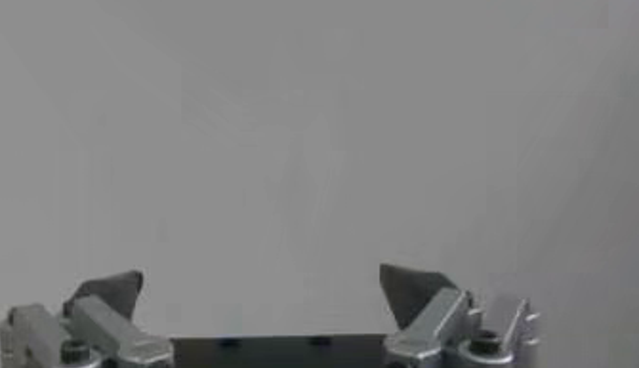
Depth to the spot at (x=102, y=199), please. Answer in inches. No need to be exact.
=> Looks like 16 in.
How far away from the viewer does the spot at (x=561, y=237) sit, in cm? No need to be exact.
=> Around 46 cm.
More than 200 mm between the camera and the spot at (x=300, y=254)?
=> yes
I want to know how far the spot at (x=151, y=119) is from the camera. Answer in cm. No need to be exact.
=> Maybe 40 cm.
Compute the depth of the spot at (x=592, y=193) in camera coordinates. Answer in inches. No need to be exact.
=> The depth is 18 in.
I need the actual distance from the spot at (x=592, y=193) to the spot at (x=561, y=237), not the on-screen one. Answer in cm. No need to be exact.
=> The distance is about 4 cm.
